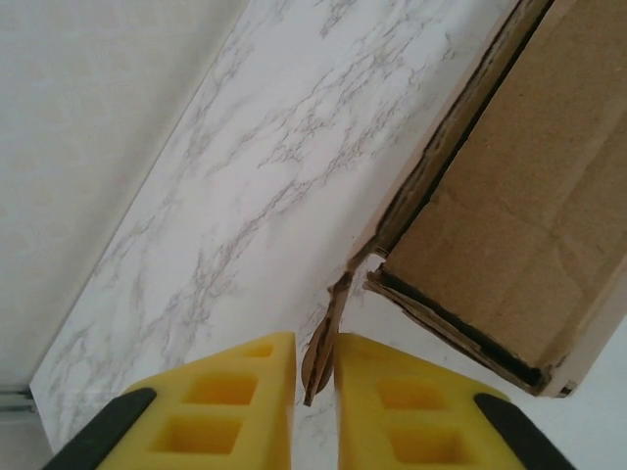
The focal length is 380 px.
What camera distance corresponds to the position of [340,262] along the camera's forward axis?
1.003 feet

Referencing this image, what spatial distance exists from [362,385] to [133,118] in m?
0.527

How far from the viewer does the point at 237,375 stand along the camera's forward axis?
0.070 m

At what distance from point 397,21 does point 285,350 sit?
0.361 meters

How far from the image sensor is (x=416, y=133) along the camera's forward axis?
0.997ft

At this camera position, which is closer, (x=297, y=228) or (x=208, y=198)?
(x=297, y=228)

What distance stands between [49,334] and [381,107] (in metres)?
0.534

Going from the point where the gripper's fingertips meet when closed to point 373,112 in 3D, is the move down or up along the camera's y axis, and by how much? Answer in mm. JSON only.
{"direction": "up", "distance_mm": 136}

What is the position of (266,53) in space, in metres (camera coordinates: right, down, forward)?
(-0.053, -0.212, 0.450)

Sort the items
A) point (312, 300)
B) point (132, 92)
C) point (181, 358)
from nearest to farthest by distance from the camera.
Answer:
point (312, 300)
point (181, 358)
point (132, 92)

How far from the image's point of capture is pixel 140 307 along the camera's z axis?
16.83 inches

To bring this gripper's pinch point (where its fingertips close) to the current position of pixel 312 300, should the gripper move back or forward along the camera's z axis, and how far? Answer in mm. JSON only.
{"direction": "forward", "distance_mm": 214}

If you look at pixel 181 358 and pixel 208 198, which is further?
pixel 208 198

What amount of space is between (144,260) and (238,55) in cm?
28.0

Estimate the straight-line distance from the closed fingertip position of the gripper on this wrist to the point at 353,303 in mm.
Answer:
197

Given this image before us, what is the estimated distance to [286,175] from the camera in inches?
14.49

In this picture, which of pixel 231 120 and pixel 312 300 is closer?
pixel 312 300

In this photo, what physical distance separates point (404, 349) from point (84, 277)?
1.527 feet

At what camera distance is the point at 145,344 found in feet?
1.324

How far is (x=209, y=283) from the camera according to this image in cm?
37.9

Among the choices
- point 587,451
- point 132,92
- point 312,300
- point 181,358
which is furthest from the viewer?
point 132,92

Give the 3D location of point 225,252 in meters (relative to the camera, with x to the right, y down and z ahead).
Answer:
(-0.086, 0.019, 0.380)

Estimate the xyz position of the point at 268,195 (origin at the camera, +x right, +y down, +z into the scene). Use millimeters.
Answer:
(-42, -37, 373)

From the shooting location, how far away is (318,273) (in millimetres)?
314

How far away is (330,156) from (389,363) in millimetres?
287

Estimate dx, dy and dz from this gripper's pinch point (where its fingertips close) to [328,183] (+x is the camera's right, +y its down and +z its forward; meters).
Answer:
(0.013, -0.073, 0.242)

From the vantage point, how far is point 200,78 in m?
0.523
